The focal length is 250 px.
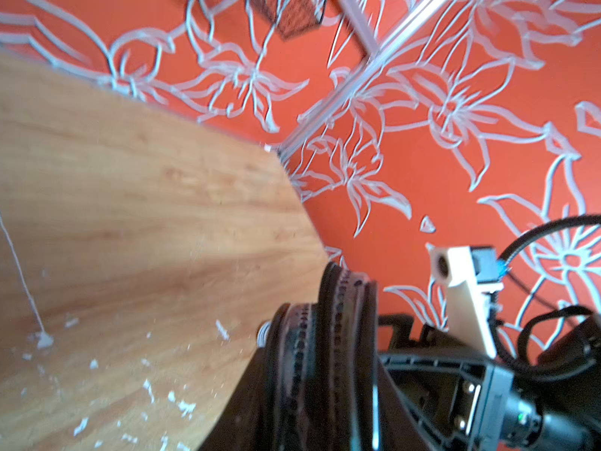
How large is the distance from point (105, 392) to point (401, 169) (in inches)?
26.72

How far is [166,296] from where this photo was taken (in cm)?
33.6

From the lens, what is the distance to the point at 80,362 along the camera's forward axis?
0.824 ft

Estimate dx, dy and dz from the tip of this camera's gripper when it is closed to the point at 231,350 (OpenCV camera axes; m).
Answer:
(-0.100, 0.111, 0.263)

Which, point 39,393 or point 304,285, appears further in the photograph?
point 304,285

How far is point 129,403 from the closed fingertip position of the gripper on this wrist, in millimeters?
260

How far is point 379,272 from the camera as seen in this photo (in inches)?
27.56

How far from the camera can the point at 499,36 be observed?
544 millimetres

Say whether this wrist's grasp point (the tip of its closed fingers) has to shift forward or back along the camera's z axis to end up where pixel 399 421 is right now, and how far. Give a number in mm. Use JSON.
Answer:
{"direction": "back", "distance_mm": 39}

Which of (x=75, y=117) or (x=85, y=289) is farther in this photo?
(x=75, y=117)

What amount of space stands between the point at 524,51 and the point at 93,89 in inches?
33.46

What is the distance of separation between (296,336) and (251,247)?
424mm

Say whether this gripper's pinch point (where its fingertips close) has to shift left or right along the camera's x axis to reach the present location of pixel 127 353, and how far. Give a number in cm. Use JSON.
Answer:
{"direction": "left", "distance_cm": 18.5}

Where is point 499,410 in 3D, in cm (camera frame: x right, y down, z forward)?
(11.3, 9.9, 13.8)

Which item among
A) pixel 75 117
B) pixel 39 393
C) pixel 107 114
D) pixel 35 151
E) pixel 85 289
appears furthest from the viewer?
pixel 107 114

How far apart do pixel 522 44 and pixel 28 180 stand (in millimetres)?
890

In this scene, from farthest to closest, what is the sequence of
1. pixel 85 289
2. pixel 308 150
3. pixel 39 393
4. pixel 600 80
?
pixel 308 150, pixel 600 80, pixel 85 289, pixel 39 393

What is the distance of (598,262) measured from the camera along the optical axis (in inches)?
17.96

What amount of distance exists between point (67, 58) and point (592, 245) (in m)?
0.979

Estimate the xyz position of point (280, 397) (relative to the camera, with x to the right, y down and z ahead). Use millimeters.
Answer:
(-5, 43, 70)

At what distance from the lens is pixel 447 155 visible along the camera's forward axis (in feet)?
1.981

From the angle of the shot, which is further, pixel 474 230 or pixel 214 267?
pixel 474 230

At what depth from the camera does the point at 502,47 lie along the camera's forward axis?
54.0 cm

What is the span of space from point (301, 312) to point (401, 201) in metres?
0.647

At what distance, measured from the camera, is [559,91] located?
1.591 feet

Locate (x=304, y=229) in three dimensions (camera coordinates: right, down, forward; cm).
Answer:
(1.4, 1.0, 67.9)

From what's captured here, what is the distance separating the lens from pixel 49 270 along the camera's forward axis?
0.271m
